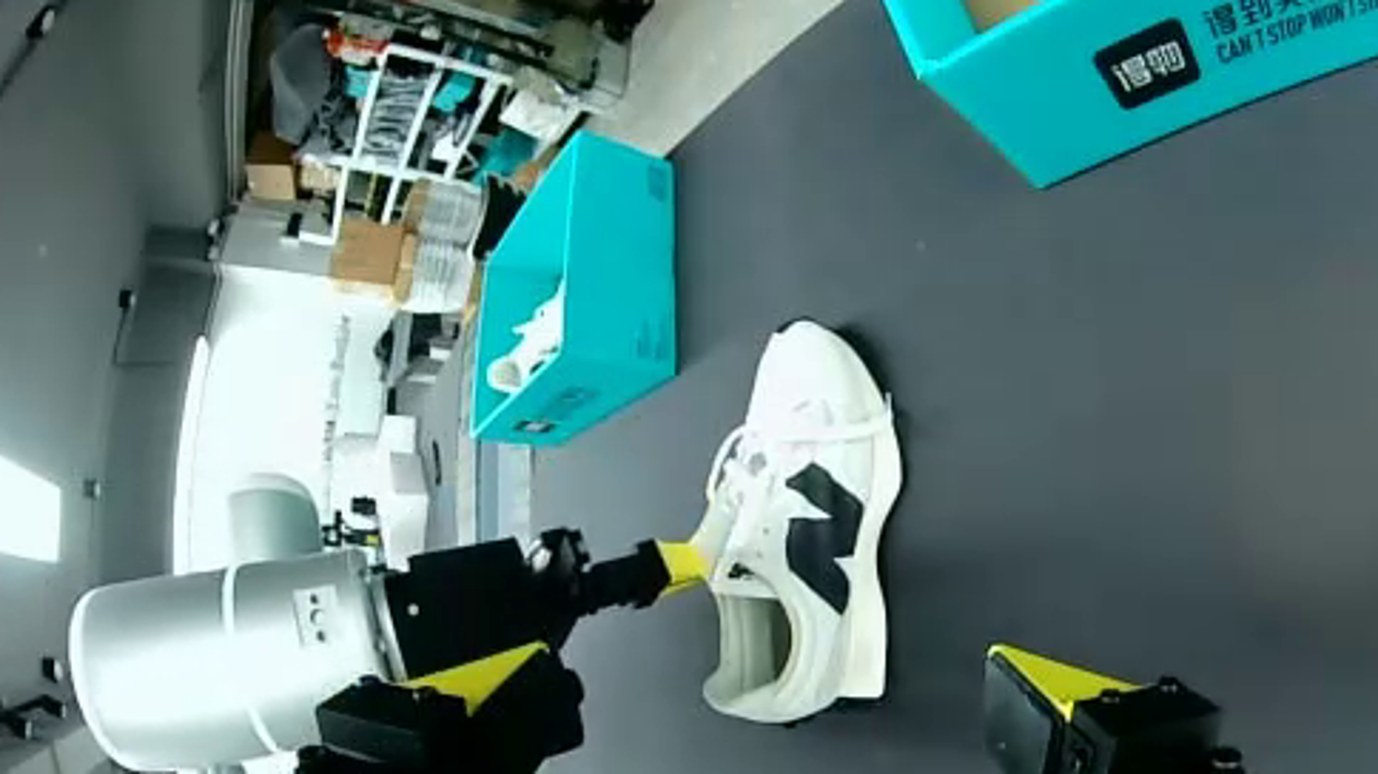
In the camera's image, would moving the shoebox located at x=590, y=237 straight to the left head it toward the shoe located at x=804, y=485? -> No
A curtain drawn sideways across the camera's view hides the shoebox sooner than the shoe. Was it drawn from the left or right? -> Left
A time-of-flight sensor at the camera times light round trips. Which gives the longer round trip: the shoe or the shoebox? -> The shoebox
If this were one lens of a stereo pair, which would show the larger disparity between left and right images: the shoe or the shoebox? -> The shoe
